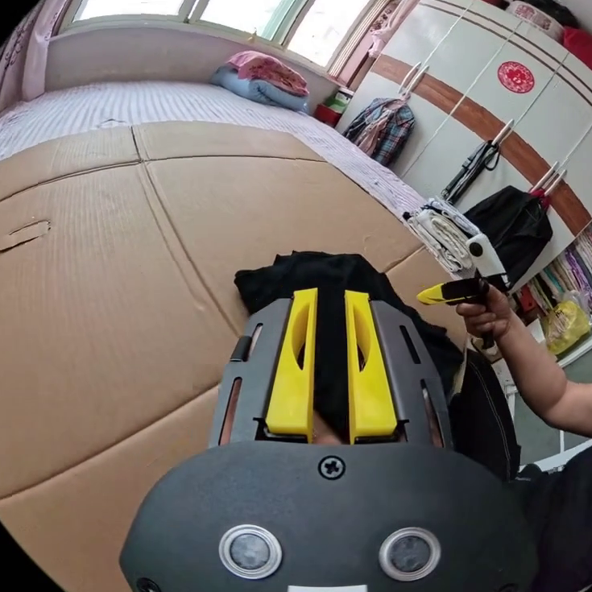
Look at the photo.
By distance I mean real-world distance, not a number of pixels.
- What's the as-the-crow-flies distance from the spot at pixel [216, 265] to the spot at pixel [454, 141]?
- 2622 millimetres.
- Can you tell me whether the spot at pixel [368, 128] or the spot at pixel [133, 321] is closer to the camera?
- The spot at pixel [133, 321].
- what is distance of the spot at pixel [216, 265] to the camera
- 381 millimetres.
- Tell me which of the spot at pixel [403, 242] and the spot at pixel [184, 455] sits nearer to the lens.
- The spot at pixel [184, 455].
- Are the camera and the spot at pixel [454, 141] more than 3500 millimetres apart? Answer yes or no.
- No.
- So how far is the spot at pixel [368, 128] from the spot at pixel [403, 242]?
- 2081 millimetres.
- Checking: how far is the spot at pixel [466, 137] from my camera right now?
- 1510 millimetres.
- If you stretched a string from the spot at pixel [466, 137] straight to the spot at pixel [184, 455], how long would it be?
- 2856 millimetres.
